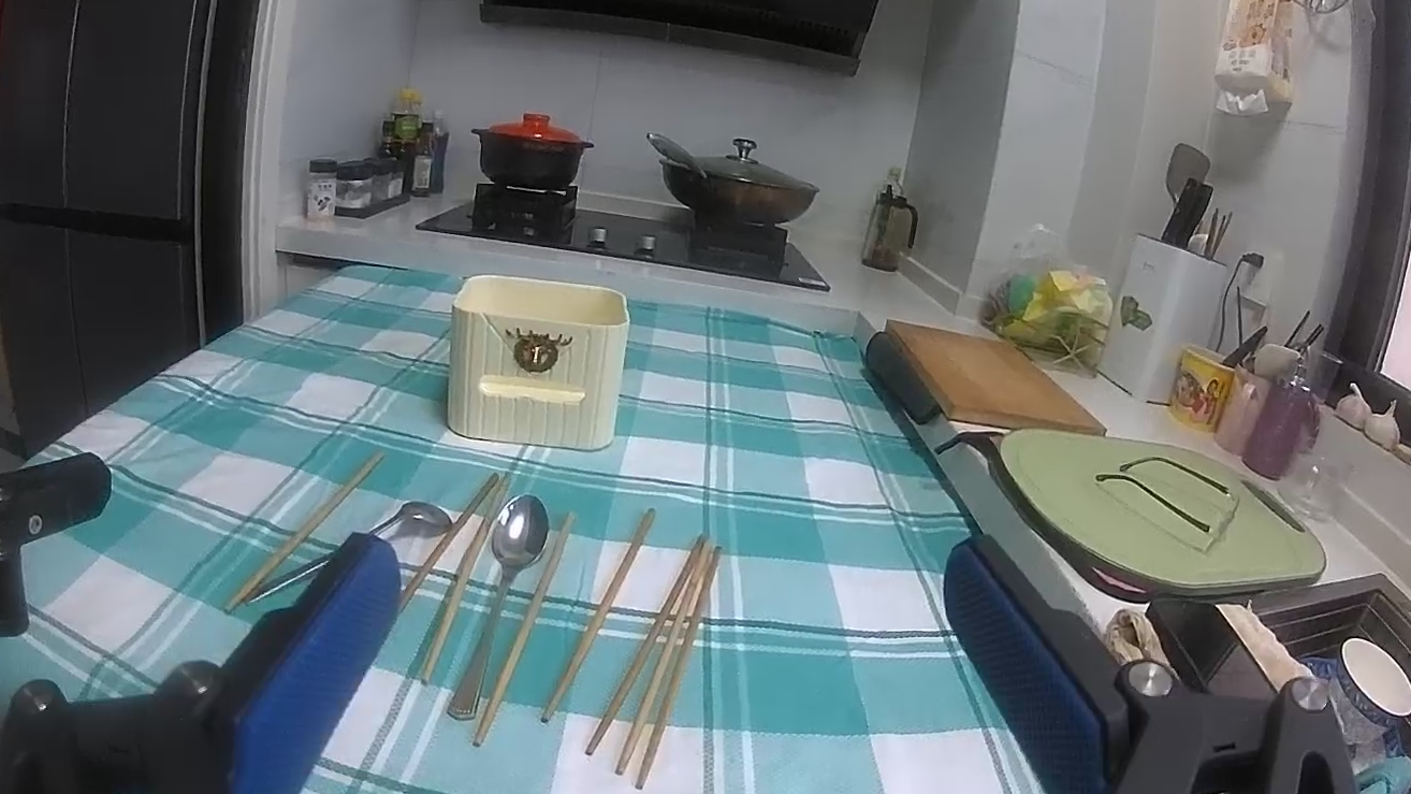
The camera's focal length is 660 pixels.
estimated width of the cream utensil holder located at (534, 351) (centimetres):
15.5
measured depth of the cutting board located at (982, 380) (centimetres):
72.5
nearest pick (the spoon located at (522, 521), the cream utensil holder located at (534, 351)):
spoon
